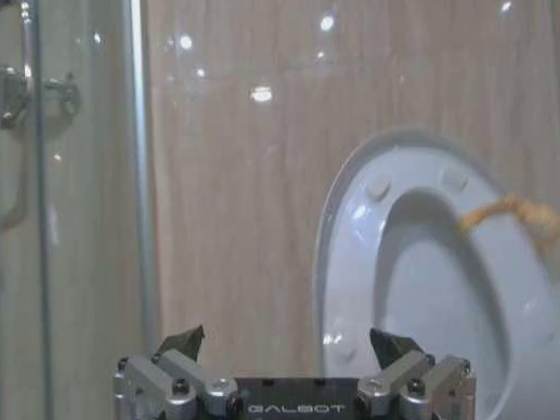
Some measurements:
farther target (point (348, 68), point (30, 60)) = point (348, 68)
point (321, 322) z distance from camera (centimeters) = 54.3
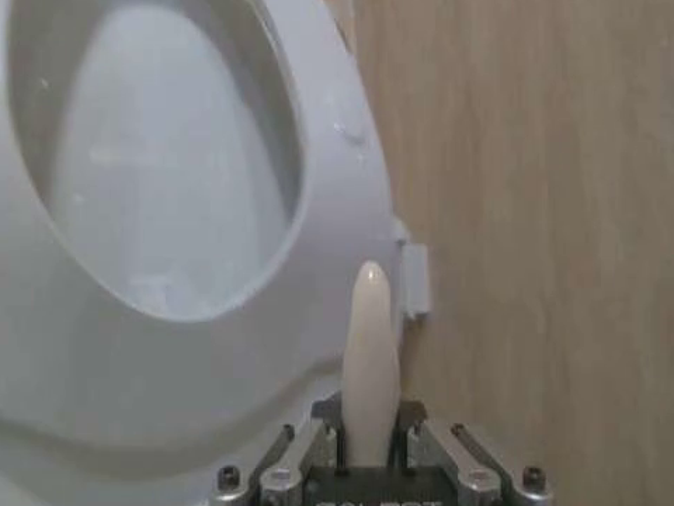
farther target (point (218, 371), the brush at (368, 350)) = point (218, 371)
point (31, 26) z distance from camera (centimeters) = 33.6
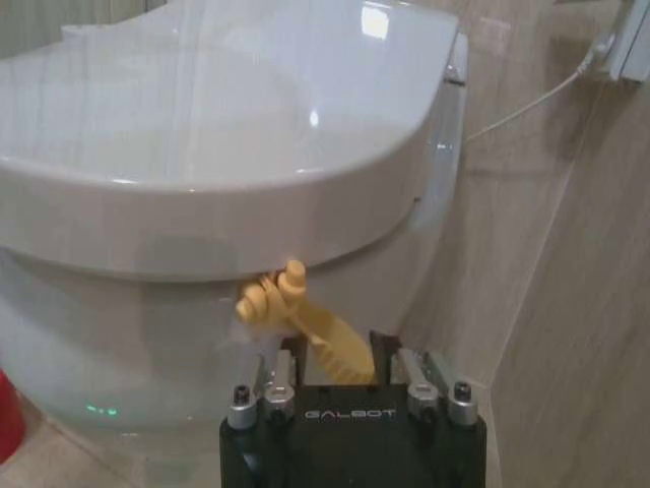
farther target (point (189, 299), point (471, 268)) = point (471, 268)
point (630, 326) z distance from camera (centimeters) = 42.9
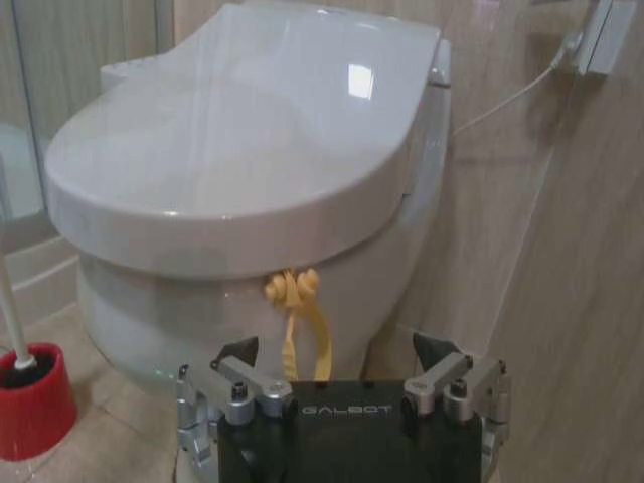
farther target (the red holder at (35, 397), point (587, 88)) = point (587, 88)
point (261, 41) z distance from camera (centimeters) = 47.8
